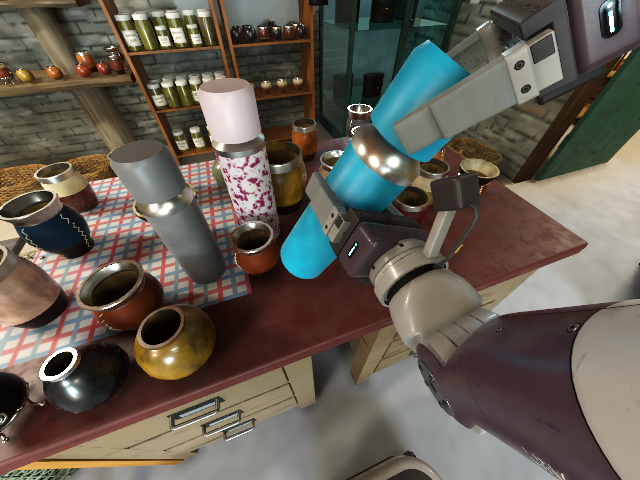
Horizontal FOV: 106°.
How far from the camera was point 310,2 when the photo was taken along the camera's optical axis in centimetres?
178.3

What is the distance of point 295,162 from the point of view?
23.64 inches

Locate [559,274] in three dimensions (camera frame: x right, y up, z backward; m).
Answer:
(1.482, -0.213, -1.507)

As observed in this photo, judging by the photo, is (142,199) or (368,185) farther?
(142,199)

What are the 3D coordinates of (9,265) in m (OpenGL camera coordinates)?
(-0.535, -0.044, -0.420)

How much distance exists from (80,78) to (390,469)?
290.8 centimetres

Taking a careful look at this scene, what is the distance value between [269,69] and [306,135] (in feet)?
7.22

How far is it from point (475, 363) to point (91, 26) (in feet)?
10.09

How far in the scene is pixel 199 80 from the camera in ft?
6.51

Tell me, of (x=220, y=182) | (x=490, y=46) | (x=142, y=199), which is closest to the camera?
(x=490, y=46)

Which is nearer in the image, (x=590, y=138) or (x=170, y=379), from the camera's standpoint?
(x=170, y=379)

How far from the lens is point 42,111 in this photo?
212.3cm

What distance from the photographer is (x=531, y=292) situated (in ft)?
4.67

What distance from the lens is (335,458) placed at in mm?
944

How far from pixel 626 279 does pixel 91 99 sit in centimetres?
398.6

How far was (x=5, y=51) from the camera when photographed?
1829mm

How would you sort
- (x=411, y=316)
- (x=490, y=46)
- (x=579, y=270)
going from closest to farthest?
(x=411, y=316) < (x=490, y=46) < (x=579, y=270)

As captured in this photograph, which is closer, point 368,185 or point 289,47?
point 368,185

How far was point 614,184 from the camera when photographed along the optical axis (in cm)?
213.1

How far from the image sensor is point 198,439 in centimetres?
78.6

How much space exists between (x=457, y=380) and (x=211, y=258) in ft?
1.63

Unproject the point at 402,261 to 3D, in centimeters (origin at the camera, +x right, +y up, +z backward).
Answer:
(6.8, -1.8, -20.2)

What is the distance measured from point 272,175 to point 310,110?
7.217 ft
